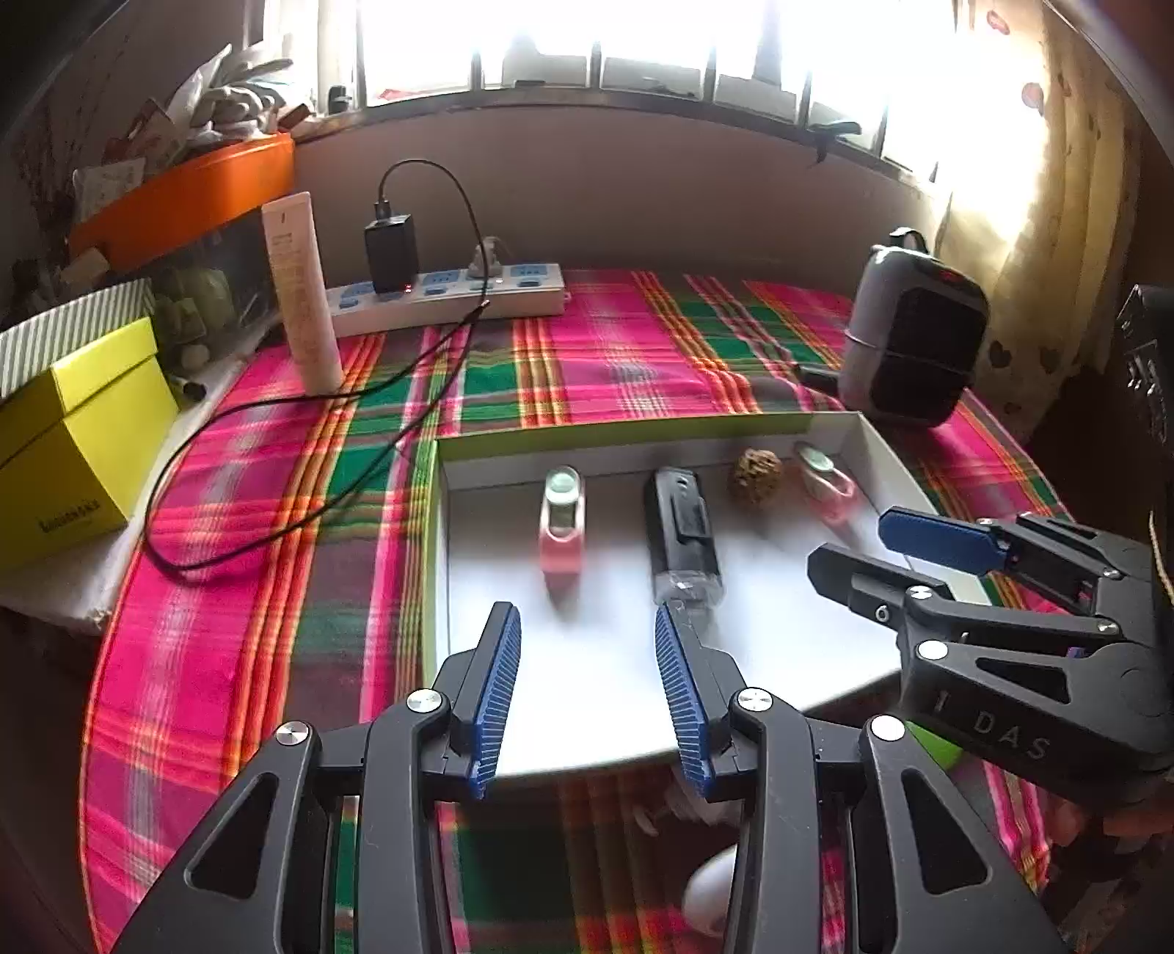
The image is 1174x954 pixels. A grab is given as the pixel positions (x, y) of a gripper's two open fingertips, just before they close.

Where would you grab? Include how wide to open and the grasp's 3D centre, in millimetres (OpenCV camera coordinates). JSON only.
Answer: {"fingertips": [[520, 531], [605, 534]], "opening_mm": 38, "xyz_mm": [-11, 15, 203]}

